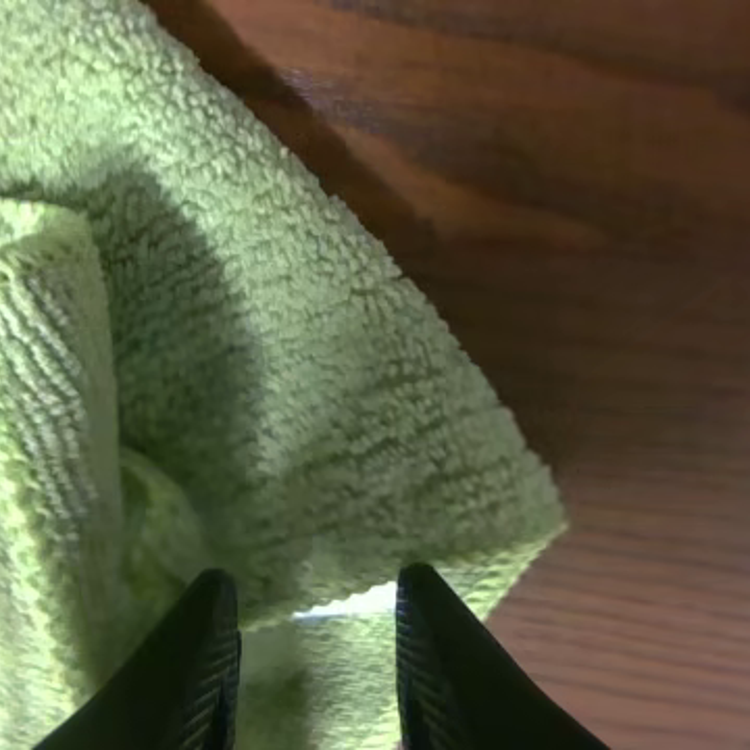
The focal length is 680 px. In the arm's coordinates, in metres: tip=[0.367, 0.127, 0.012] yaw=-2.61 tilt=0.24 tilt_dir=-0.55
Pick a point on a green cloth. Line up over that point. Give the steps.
Green cloth: at (13, 407)
Spot straight below the gripper: (308, 602)
Gap right in the picture ≈ -0.037 m
Gap up in the picture ≈ 0.031 m
Picture right, in the arm's axes = (cos(yaw), sin(yaw)) = (cos(-2.61), sin(-2.61)) = (-0.862, -0.507)
Picture up, in the arm's axes = (-sin(yaw), cos(yaw)) = (0.507, -0.862)
Move = gap right · picture right + gap up · picture up = -0.037 · (-0.862, -0.507) + 0.031 · (0.507, -0.862) = (0.048, -0.008) m
New position = tip + move = (0.367, 0.127) + (0.048, -0.008) = (0.415, 0.119) m
Distance to move = √(0.048² + (-0.008)²) = 0.049 m
Lined up to begin with (within 0.02 m)? 0.049 ≥ 0.02, so no
